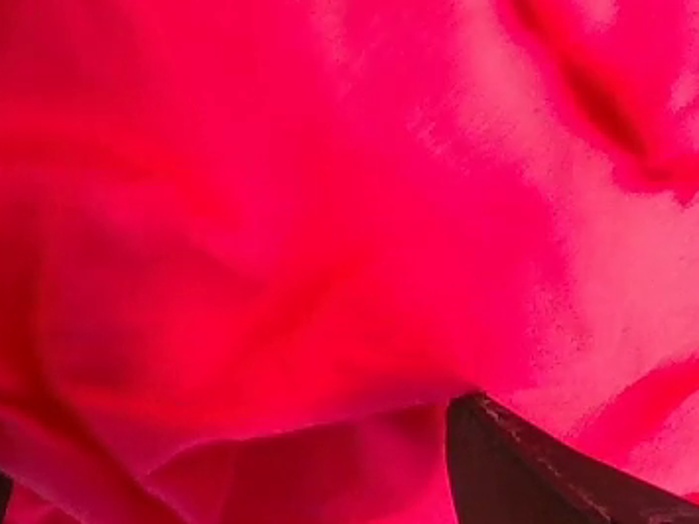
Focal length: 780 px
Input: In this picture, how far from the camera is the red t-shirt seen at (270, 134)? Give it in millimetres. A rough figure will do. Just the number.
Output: 128
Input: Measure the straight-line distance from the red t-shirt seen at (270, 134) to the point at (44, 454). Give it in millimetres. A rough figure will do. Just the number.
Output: 66
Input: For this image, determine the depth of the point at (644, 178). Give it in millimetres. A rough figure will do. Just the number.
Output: 145
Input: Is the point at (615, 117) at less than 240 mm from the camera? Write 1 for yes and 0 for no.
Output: 1
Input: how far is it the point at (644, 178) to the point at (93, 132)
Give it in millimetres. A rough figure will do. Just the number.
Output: 96
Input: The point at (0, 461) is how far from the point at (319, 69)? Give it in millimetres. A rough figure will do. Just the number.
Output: 83
